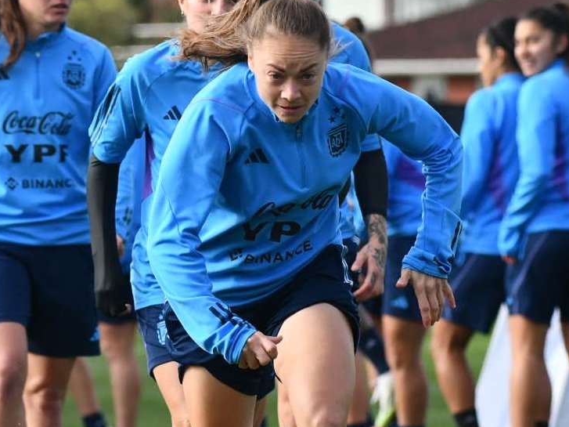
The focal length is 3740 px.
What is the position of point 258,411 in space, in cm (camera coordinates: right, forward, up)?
(-8, 1212, -64)

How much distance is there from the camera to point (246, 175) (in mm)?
10120

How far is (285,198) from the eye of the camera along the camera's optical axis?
10167 millimetres

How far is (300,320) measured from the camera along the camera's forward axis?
10.2 m

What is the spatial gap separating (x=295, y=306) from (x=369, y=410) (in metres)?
10.7

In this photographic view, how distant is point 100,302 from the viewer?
11.7m

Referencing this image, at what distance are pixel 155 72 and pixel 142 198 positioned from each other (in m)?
1.12

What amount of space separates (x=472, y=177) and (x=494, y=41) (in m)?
0.86

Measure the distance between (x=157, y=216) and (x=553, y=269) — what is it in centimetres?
887

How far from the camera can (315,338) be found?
397 inches

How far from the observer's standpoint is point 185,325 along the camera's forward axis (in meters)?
9.79

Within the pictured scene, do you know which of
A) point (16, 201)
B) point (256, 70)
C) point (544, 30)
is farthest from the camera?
point (544, 30)

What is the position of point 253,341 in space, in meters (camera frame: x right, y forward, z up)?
(-0.08, 9.50, -0.32)

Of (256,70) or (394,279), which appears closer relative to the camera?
(256,70)

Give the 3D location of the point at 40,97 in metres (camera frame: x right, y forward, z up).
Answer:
(-0.87, 13.36, 0.41)

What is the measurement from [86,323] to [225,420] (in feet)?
10.3

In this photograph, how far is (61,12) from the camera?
1339 cm

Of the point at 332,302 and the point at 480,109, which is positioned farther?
the point at 480,109

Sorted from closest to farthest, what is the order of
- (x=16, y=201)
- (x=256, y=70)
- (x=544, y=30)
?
(x=256, y=70) < (x=16, y=201) < (x=544, y=30)

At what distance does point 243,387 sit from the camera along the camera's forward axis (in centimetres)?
1040

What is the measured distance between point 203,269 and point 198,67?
2003 millimetres

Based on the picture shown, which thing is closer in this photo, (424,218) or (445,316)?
(424,218)

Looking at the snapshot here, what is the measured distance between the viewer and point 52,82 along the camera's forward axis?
44.1ft
